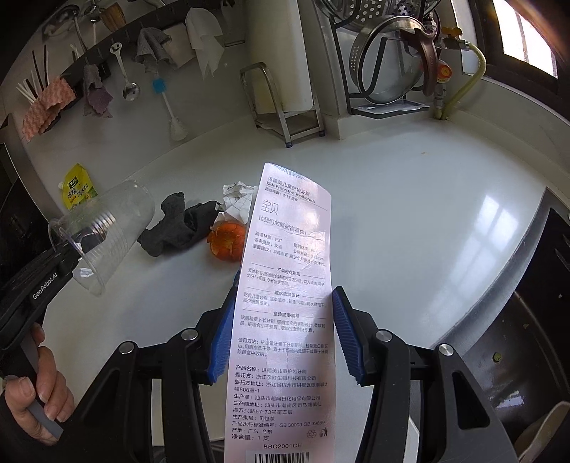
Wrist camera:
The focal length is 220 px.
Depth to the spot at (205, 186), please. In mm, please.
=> Approx. 346 mm
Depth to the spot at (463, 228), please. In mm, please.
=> Approx. 169 mm
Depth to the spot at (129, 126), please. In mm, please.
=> Approx. 387 mm
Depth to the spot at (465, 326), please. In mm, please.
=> Approx. 114 mm
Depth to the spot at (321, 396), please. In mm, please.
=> Approx. 90 mm
